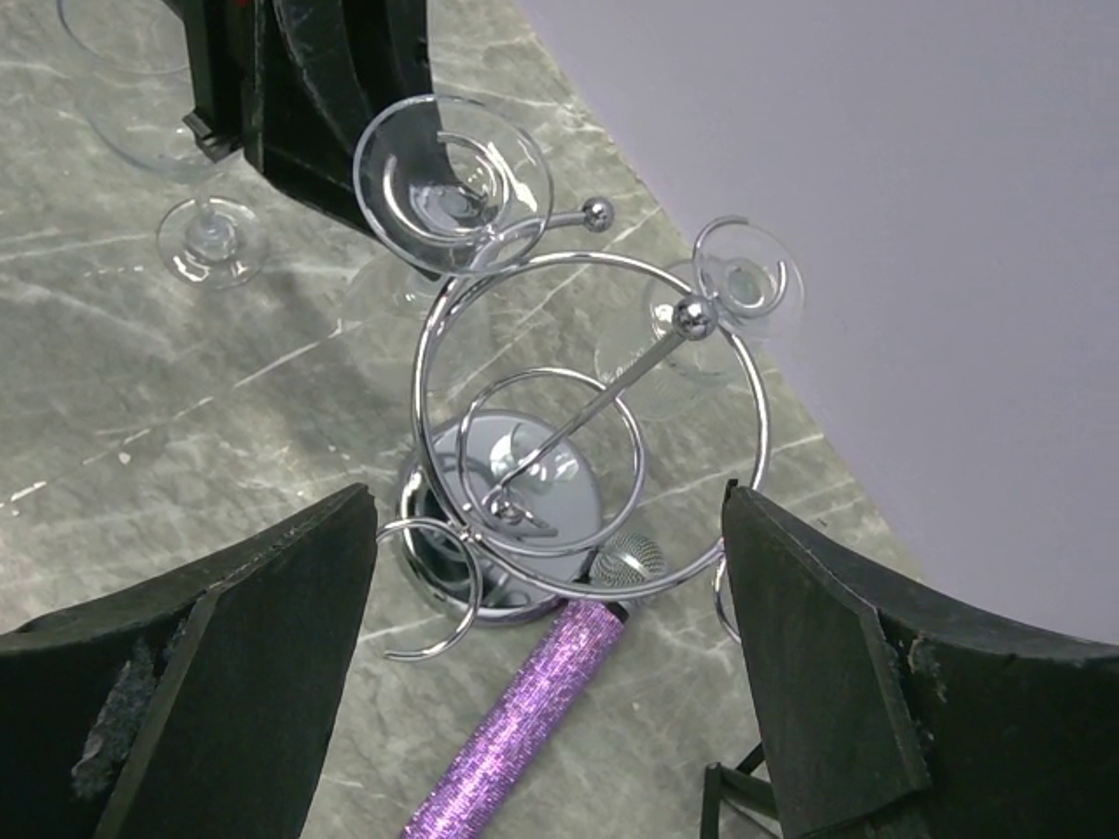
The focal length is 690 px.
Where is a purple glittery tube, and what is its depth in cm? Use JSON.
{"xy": [486, 768], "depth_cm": 40.5}
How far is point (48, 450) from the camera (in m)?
0.407
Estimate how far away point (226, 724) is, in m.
0.086
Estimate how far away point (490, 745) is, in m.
0.411
